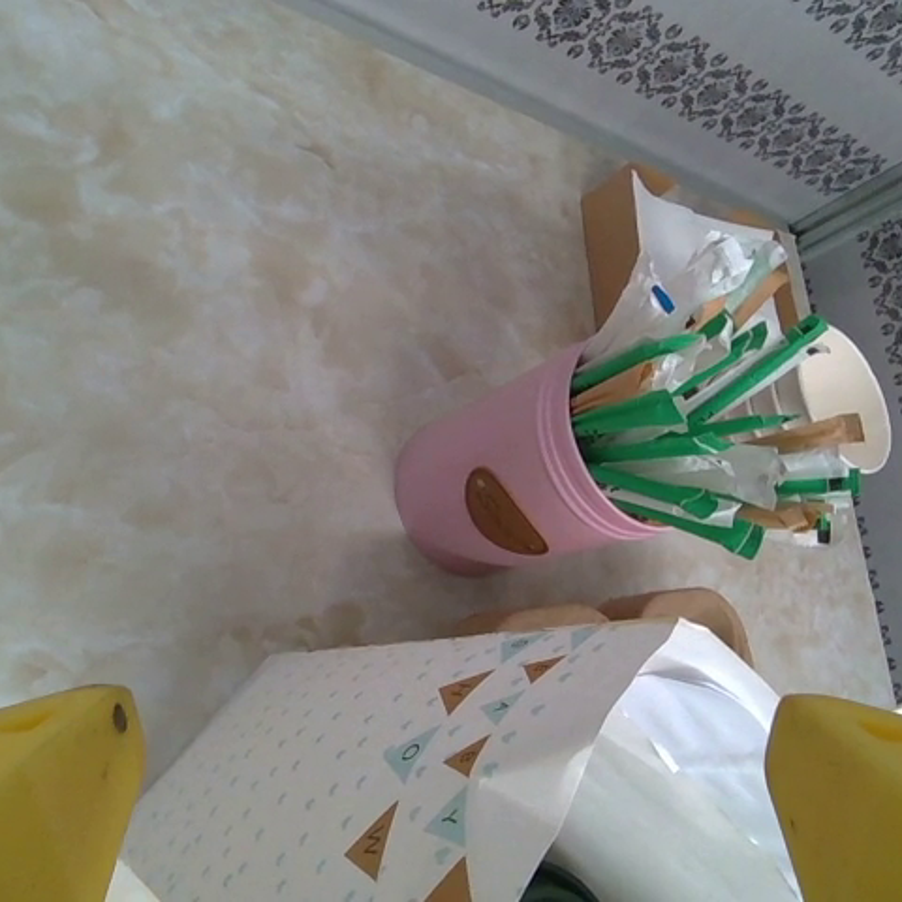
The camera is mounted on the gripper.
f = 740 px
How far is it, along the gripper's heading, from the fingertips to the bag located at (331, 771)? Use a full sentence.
To be level with the bag located at (331, 771), the gripper must still advance 0.078 m.
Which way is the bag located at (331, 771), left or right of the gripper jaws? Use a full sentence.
The bag located at (331, 771) lies to the gripper's left.
